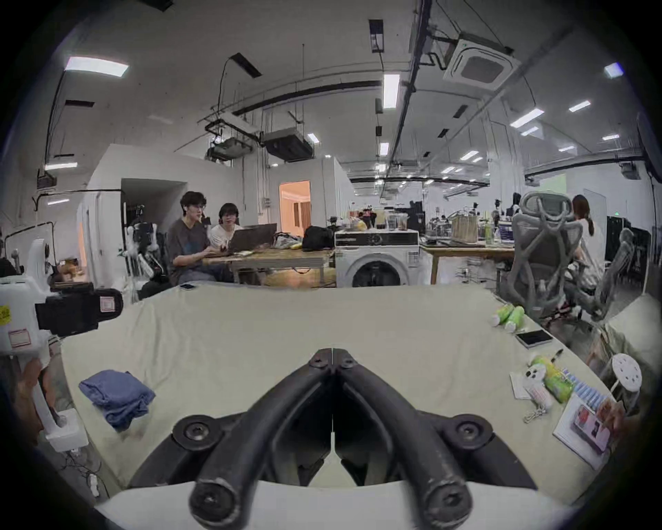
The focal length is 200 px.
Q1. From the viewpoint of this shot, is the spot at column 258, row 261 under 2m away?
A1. yes

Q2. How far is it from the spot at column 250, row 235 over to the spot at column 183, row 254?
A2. 0.67m

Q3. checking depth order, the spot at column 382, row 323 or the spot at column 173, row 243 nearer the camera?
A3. the spot at column 382, row 323

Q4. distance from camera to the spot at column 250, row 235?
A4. 1.46m

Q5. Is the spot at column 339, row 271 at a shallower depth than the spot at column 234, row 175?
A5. yes

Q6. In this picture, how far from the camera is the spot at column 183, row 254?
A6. 1.40m

